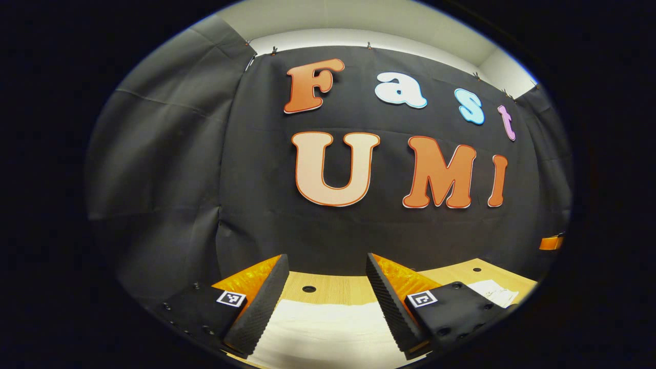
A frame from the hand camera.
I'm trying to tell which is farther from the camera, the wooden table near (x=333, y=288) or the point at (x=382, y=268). wooden table near (x=333, y=288)
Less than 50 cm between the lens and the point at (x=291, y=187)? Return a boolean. False
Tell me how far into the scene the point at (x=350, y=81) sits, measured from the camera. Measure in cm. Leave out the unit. 56.7
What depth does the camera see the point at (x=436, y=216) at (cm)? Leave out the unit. 60.4
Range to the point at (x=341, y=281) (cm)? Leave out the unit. 60.0
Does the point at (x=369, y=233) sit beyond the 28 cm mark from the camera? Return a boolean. True
